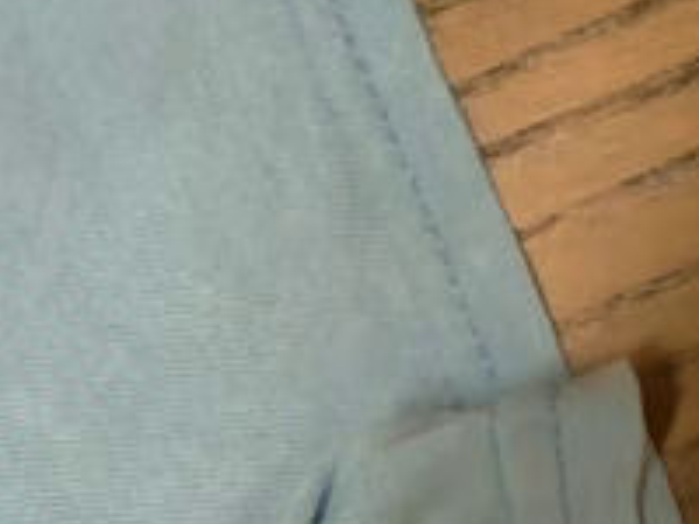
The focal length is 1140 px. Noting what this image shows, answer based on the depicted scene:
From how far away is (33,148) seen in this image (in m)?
0.152

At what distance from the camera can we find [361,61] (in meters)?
0.141

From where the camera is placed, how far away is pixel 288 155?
0.143m

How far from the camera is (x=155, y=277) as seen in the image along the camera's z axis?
0.483ft

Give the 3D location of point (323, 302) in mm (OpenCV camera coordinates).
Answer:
(-2, 5, 142)

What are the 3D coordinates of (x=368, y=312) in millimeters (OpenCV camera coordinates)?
(3, 6, 140)

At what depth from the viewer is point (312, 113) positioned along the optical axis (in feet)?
0.467

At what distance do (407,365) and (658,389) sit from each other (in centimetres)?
3.0

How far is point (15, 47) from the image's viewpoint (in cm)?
15.3

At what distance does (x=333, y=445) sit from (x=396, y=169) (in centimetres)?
3.4

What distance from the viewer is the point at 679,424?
0.424 feet

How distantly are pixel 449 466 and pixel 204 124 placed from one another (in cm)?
5.1

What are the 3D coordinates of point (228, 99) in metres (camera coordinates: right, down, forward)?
(-0.013, -0.019, 0.145)

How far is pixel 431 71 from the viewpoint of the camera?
138 mm

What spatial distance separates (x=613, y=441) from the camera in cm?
13.1

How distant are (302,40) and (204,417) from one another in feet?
0.155

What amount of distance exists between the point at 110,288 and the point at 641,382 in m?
0.066

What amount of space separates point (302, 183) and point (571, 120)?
1.31 inches
